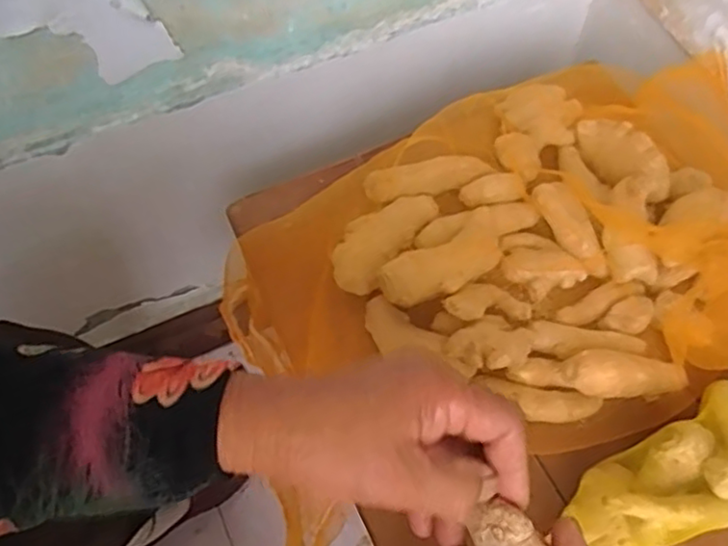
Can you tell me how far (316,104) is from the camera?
60.7 cm

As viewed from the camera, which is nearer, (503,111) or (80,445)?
(80,445)

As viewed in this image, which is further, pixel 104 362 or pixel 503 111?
pixel 503 111

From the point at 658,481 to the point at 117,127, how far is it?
0.46m

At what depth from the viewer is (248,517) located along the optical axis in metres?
0.76

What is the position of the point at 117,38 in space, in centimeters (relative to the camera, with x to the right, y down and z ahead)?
(-17.4, -16.6, 46.2)

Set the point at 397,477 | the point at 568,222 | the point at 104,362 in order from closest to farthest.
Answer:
the point at 397,477, the point at 104,362, the point at 568,222

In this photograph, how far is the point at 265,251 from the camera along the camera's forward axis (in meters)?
0.47

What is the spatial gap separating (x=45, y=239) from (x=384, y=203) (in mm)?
321

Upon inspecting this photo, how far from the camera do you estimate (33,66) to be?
45.4 centimetres

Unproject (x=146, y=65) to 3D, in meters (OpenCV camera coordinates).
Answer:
(-0.163, -0.155, 0.489)

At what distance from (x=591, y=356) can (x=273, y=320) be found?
8.38 inches

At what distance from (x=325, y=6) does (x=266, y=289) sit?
0.23 meters

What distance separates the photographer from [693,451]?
1.180 ft

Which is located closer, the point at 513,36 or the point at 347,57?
the point at 347,57

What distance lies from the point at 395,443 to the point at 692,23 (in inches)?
18.94

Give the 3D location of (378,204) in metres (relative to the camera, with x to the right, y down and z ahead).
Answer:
(0.011, -0.051, 0.489)

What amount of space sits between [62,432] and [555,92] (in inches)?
16.76

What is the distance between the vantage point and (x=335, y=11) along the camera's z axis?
1.720ft

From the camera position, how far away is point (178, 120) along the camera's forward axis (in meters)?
0.55

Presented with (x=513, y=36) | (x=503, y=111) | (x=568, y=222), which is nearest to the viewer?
(x=568, y=222)

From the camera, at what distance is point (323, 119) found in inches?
24.98

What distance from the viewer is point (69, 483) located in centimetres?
27.4
